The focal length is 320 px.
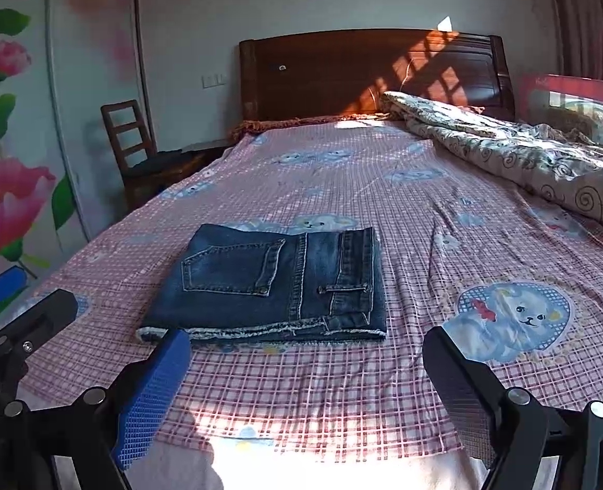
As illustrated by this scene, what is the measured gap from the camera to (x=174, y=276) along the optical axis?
0.40m

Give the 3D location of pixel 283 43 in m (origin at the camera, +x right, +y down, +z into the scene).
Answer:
(-0.116, -1.255, 1.730)

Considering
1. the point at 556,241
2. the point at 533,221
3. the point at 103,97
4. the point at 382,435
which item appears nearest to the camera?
the point at 382,435

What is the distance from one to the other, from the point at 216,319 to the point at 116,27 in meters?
2.25

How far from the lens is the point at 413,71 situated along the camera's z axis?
1697 mm

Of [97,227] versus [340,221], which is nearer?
[340,221]

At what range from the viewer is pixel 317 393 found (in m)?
0.26

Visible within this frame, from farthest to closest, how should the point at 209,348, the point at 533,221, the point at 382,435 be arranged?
the point at 533,221, the point at 209,348, the point at 382,435

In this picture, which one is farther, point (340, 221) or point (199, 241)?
point (340, 221)

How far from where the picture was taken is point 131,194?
1526mm

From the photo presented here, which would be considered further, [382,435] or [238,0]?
[238,0]

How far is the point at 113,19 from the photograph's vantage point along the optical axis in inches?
57.66

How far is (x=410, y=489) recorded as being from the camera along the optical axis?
0.17m

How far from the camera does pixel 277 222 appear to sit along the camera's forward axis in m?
0.61

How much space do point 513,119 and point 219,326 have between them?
210.0cm

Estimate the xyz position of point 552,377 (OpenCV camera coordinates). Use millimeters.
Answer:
(238, 126, 218)

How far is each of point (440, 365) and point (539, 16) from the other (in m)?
2.69

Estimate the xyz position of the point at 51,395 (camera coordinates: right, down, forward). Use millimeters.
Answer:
(-286, 171, 254)

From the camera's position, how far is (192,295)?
0.36 m

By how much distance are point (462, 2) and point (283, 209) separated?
2049 millimetres

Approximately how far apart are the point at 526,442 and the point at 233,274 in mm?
378

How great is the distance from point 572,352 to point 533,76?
1.88 metres

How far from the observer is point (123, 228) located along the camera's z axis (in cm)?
68.2
